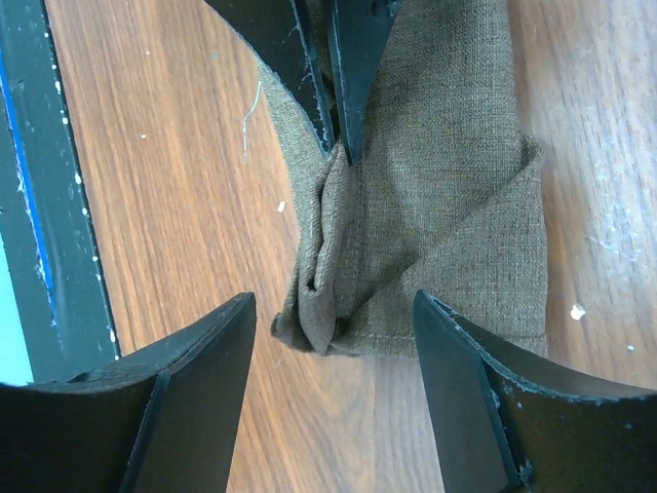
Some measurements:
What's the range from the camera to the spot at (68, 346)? 309 mm
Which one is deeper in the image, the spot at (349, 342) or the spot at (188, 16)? the spot at (188, 16)
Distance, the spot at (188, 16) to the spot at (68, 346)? 255 mm
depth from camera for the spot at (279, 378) 224 mm
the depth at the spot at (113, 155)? 266 mm
